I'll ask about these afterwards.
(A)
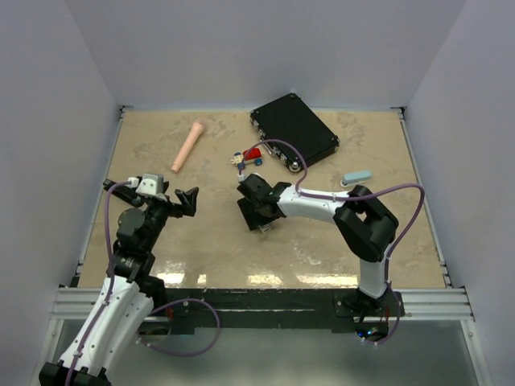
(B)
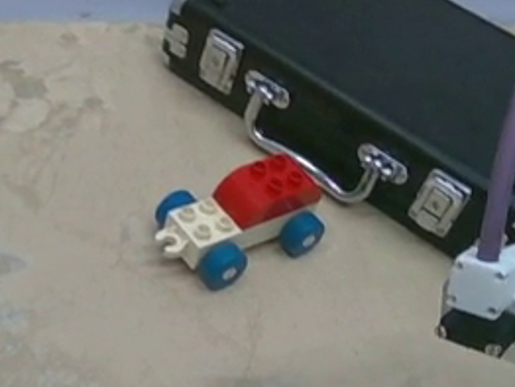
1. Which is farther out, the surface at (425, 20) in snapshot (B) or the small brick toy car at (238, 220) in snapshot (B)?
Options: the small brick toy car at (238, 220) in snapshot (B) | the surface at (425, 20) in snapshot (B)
the surface at (425, 20) in snapshot (B)
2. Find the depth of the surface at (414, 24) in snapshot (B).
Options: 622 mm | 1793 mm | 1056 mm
622 mm
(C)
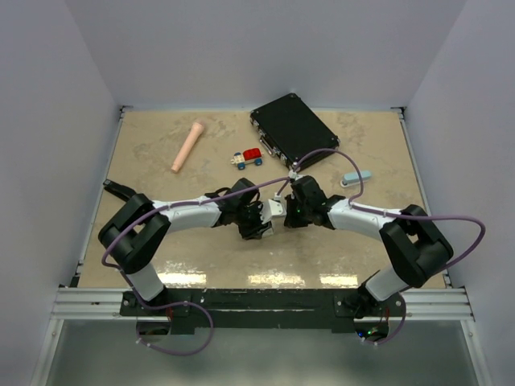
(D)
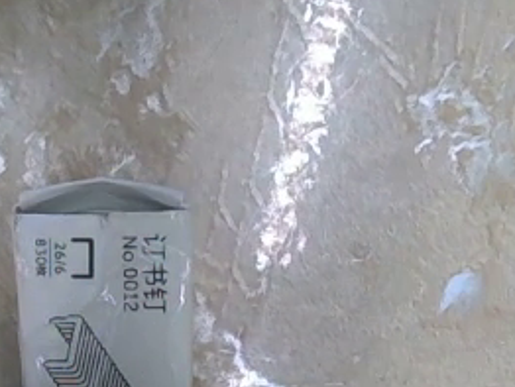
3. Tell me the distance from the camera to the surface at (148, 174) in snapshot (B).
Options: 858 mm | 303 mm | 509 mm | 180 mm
509 mm
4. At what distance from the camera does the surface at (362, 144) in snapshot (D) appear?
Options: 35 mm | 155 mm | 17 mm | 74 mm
155 mm
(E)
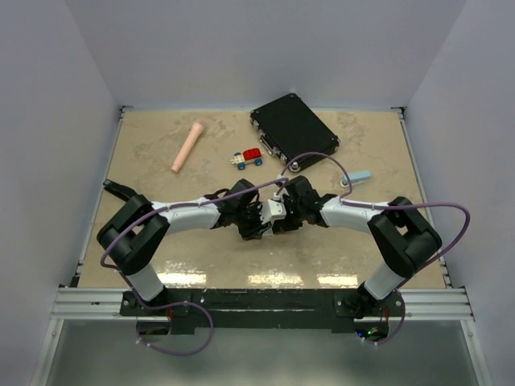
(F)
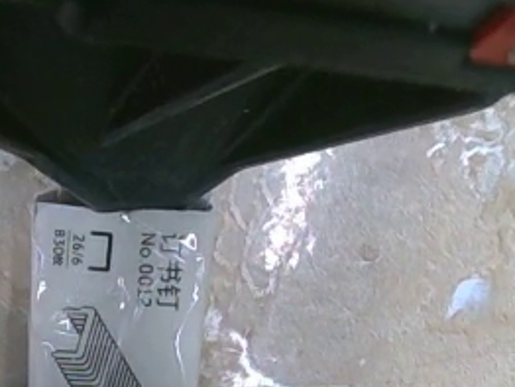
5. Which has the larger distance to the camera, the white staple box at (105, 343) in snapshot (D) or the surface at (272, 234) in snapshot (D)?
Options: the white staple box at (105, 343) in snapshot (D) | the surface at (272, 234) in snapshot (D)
the surface at (272, 234) in snapshot (D)
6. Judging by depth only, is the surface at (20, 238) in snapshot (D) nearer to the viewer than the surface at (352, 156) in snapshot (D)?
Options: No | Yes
Yes
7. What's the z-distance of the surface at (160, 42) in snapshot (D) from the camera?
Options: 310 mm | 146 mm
146 mm
